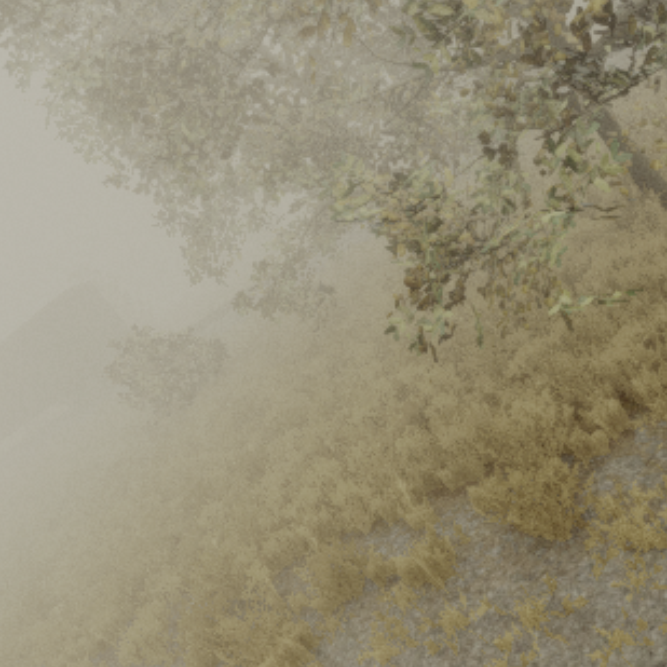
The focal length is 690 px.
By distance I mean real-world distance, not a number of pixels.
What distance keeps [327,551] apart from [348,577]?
1.10 ft

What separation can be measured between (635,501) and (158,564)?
25.2ft

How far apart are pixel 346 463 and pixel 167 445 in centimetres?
809

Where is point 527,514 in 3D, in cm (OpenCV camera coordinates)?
(155, 146, 564)

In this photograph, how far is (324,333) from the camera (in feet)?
55.7

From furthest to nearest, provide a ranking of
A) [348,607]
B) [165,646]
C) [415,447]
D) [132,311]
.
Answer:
[132,311]
[165,646]
[415,447]
[348,607]

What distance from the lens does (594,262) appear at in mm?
9527

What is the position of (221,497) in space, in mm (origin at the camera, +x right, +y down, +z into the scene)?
(-1914, 2762, 11638)

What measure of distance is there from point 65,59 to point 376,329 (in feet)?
24.5

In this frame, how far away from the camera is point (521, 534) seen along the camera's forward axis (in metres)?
6.26

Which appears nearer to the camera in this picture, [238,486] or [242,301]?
[238,486]

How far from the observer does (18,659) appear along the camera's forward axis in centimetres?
1123

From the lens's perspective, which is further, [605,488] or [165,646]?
[165,646]

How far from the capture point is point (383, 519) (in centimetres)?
818

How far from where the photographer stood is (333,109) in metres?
11.9

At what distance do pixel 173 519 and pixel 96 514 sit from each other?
138 inches

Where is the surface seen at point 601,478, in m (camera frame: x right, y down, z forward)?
(2.36, 1.28, 6.23)

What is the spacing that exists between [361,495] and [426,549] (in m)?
1.67

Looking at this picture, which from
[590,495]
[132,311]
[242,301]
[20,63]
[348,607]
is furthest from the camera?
[132,311]

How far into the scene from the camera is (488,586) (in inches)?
235

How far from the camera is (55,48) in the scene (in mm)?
13864

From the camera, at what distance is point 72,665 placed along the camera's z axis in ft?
29.8

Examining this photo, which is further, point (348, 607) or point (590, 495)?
point (348, 607)
